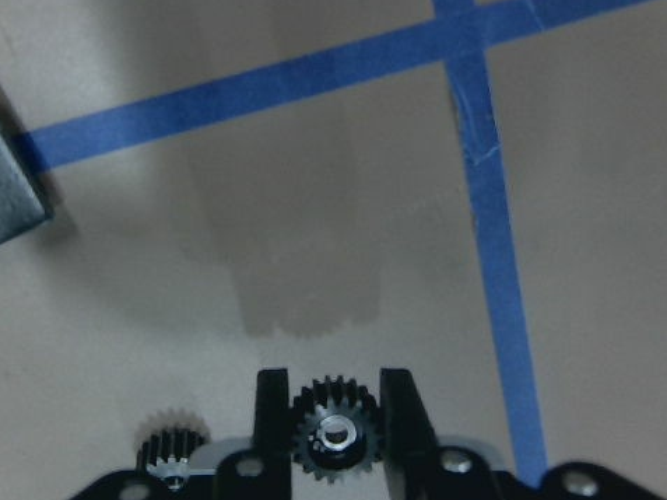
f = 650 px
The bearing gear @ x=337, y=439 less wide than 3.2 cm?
yes

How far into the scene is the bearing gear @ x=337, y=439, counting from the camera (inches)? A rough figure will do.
5

